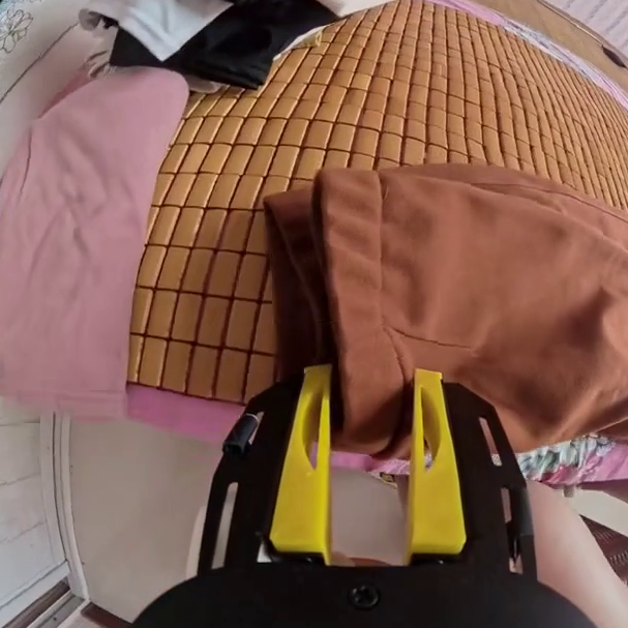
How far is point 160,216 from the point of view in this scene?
0.856 ft

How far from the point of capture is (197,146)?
282 mm

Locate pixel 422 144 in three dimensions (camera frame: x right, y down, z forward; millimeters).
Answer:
(105, -187, 276)

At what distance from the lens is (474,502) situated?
5.5 cm

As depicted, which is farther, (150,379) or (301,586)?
(150,379)

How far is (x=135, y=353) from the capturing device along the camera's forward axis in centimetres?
23.1

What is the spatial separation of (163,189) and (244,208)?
9.5 centimetres

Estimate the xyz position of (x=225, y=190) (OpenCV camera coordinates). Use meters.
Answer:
(-0.086, -0.116, 0.264)

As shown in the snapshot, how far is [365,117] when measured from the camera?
0.29 meters

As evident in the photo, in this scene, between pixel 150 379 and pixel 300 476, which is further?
pixel 150 379

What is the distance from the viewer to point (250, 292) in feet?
0.78

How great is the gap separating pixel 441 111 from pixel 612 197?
30.8 cm

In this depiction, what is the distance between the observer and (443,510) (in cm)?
5.5

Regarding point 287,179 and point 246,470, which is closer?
point 246,470

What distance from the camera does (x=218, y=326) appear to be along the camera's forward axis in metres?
0.23

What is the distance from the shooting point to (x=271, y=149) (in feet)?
0.90

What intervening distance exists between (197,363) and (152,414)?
69mm

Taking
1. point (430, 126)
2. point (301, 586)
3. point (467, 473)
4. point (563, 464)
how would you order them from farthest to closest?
point (430, 126) → point (563, 464) → point (467, 473) → point (301, 586)

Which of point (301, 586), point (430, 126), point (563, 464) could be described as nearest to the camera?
point (301, 586)

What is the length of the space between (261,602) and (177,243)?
10.63 inches

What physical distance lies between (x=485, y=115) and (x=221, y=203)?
1.118 ft

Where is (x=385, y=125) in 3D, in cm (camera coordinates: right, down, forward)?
(6.6, -20.9, 28.3)

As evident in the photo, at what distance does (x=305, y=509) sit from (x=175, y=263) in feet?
0.79
